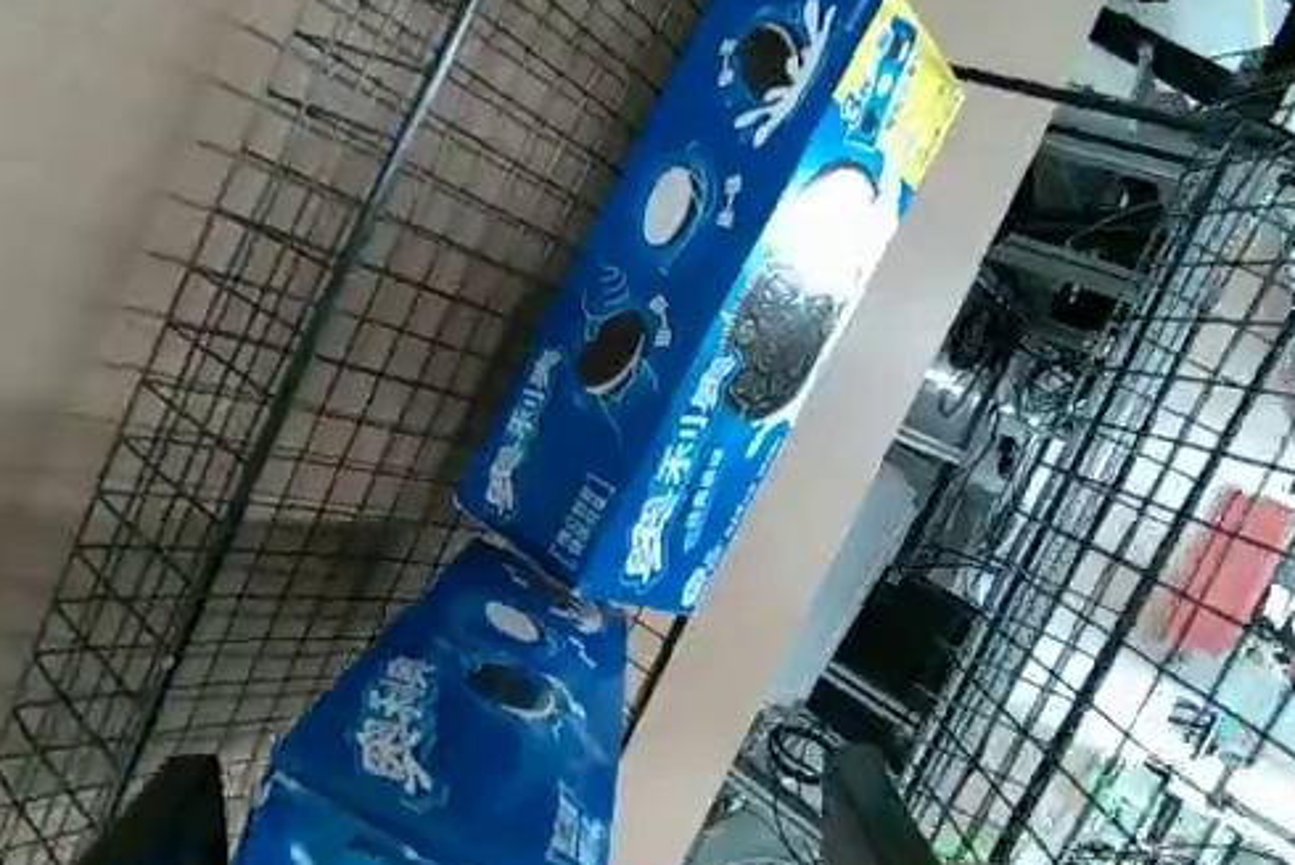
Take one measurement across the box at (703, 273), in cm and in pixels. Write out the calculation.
Physical span: about 7.7 cm
Endpoints: (600, 219), (831, 341)
Apparent span = sqrt((831 - 600)^2 + (341 - 219)^2) = 261 px
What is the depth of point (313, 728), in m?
0.156
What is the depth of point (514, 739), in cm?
18.5
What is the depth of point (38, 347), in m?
0.201
